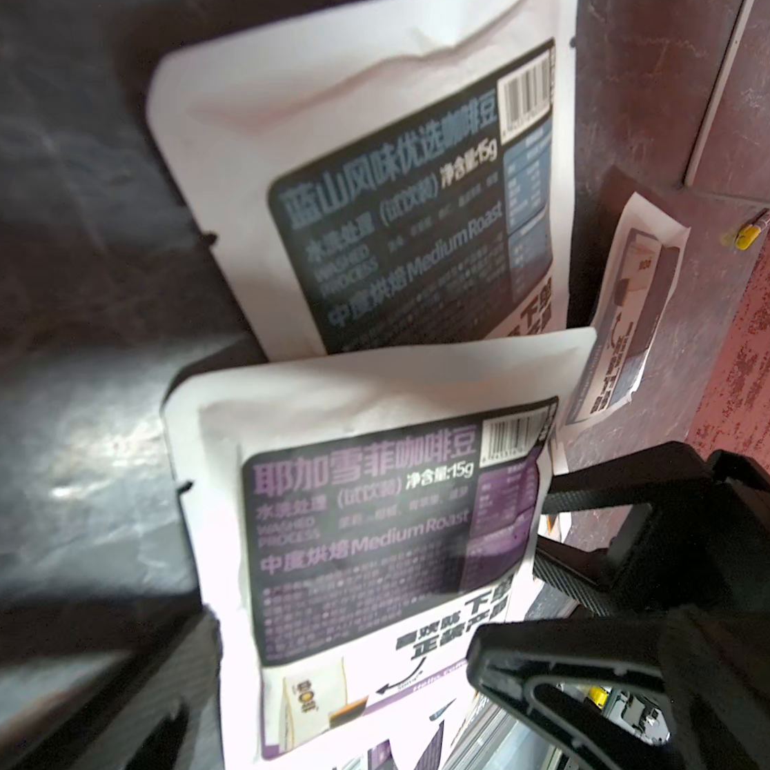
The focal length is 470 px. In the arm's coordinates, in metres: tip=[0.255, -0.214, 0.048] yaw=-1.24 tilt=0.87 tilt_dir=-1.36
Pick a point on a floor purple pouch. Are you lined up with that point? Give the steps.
Floor purple pouch: pixel (393, 533)
Spot straight below the gripper: (372, 571)
Error right in the picture: about 0.006 m
Error up in the picture: about 0.006 m
Picture right, in the arm's axes = (cos(yaw), sin(yaw)) = (cos(-1.24), sin(-1.24)) = (0.325, -0.946)
Picture up, in the arm's axes = (-sin(yaw), cos(yaw)) = (0.946, 0.325)
Move = error right * picture right + error up * picture up = 0.006 * (0.325, -0.946) + 0.006 * (0.946, 0.325) = (0.008, -0.004) m
Target = tip + move = (0.255, -0.214) + (0.008, -0.004) = (0.263, -0.218) m
Distance to move = sqrt(0.008^2 + (-0.004)^2) = 0.009 m
Lined up (within 0.02 m)? 0.009 < 0.02, so yes
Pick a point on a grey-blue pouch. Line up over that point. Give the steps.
Grey-blue pouch: pixel (393, 211)
Spot straight below the gripper: (372, 571)
Error right in the picture: about 0.020 m
Error up in the picture: about 0.070 m
Picture right, in the arm's axes = (cos(yaw), sin(yaw)) = (cos(-1.24), sin(-1.24)) = (0.325, -0.946)
Picture up, in the arm's axes = (-sin(yaw), cos(yaw)) = (0.946, 0.325)
Move = error right * picture right + error up * picture up = 0.020 * (0.325, -0.946) + 0.070 * (0.946, 0.325) = (0.073, 0.004) m
Target = tip + move = (0.255, -0.214) + (0.073, 0.004) = (0.328, -0.210) m
Distance to move = sqrt(0.073^2 + 0.004^2) = 0.073 m
Lined up before the move (within 0.02 m)? 0.073 >= 0.02, so no
